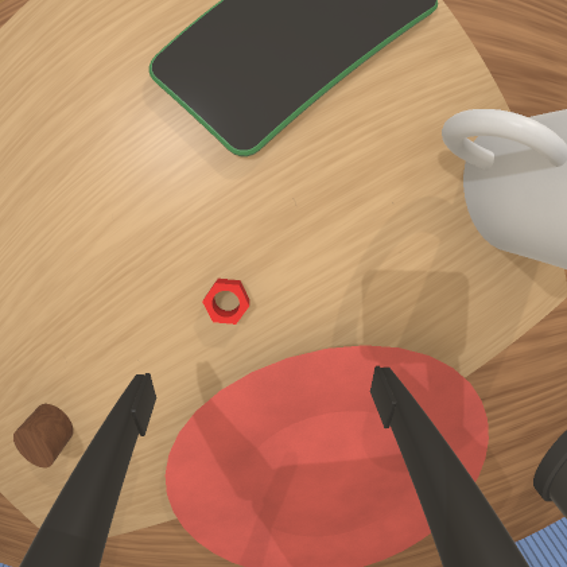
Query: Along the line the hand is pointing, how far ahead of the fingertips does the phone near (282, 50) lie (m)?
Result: About 0.064 meters
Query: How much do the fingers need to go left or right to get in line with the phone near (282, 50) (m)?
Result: Right 0.010 meters
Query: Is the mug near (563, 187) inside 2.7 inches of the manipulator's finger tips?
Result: No
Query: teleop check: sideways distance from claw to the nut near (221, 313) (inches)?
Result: Left 0.7 inches
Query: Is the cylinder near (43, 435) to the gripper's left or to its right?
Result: Left
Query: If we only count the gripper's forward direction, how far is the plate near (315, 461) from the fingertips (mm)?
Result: About 28 millimeters
